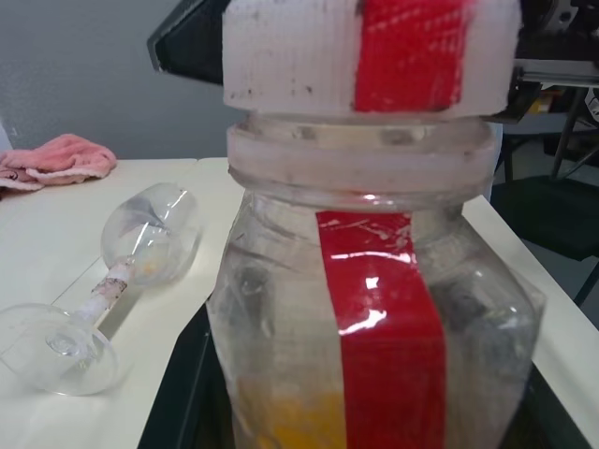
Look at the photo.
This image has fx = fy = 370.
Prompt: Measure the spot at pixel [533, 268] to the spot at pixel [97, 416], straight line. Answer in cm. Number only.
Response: 34.4

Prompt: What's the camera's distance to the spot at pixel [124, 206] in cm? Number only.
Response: 30.5

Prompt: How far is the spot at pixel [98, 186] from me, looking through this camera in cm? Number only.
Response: 53.7

